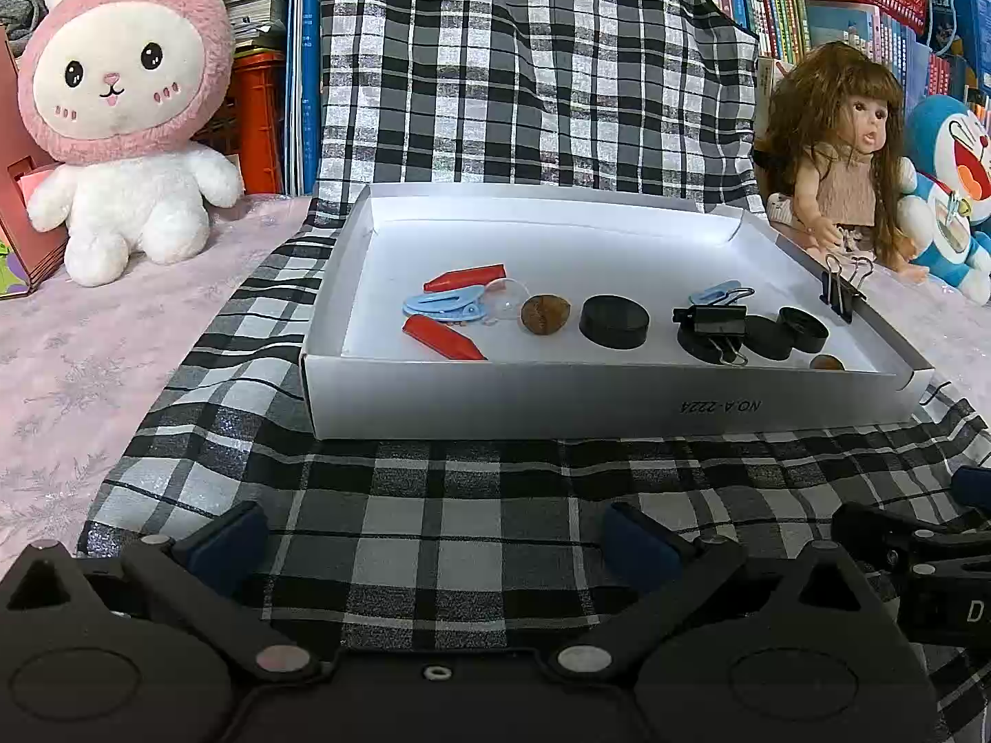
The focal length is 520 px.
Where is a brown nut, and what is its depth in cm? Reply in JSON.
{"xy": [545, 314], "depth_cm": 23.3}
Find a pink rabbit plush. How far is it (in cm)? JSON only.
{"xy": [131, 124], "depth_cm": 27.2}
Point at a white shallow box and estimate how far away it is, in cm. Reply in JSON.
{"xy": [578, 407], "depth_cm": 17.5}
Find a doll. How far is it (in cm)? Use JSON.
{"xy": [847, 158], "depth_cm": 34.1}
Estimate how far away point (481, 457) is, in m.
0.178
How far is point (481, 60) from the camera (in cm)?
34.8
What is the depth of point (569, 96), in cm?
37.3
